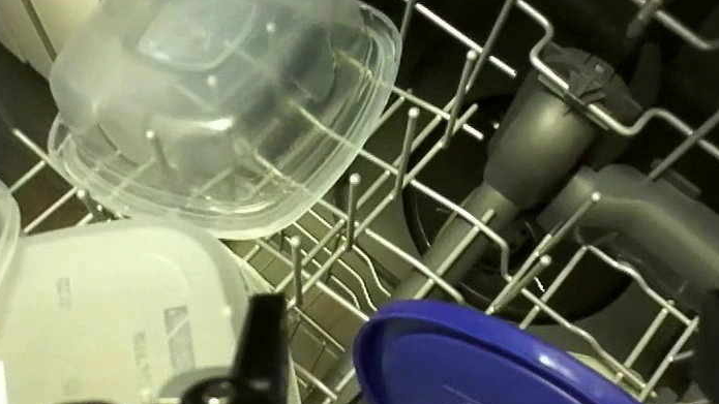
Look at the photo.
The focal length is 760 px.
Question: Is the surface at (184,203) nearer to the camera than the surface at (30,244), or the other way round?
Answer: the surface at (30,244)

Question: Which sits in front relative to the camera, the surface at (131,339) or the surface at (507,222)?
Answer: the surface at (131,339)

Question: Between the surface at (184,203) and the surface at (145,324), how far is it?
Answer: 10.4 cm

